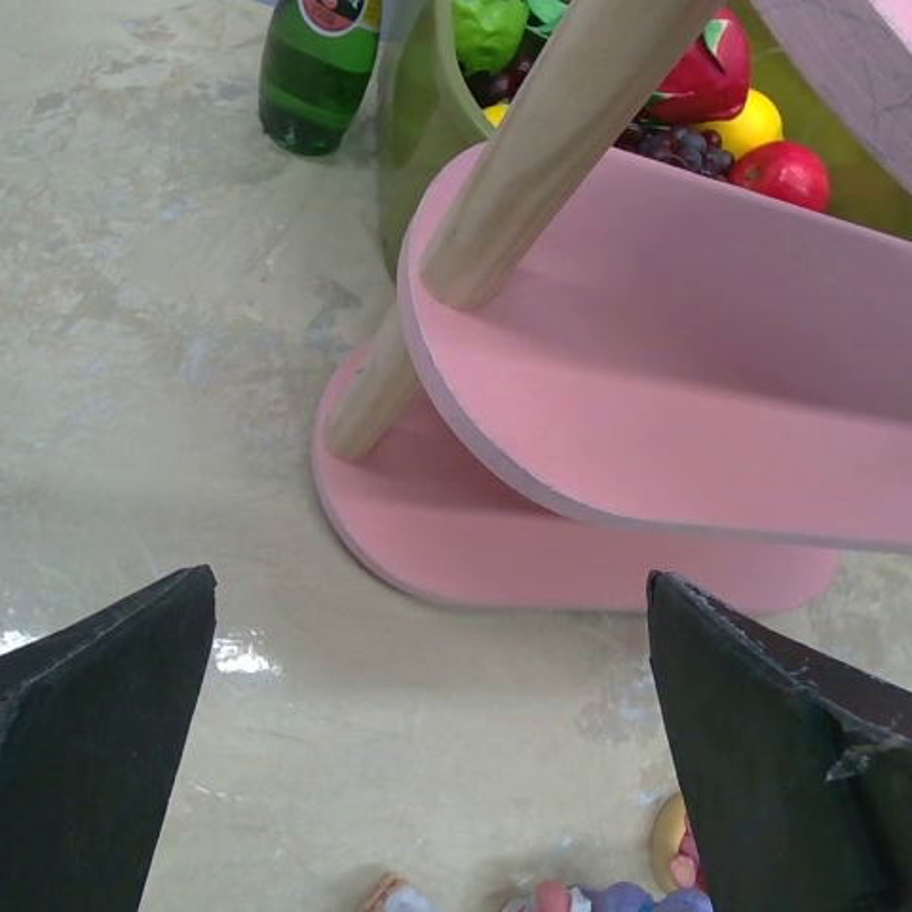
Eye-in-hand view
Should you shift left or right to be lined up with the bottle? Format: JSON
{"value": "left"}
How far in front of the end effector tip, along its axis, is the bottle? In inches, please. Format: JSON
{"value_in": 15.6}
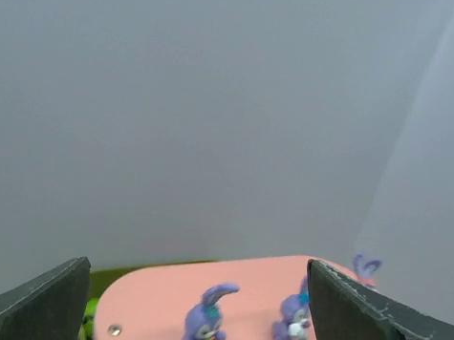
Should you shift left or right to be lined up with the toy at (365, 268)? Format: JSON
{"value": "right"}
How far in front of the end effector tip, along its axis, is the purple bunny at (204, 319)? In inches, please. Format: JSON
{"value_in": 2.6}
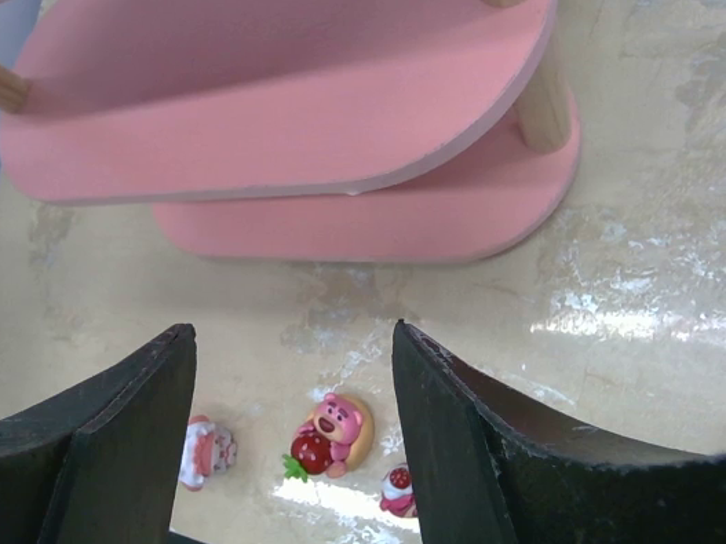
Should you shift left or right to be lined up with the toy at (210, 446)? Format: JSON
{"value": "left"}
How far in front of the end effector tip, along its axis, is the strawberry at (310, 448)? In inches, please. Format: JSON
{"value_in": 2.7}
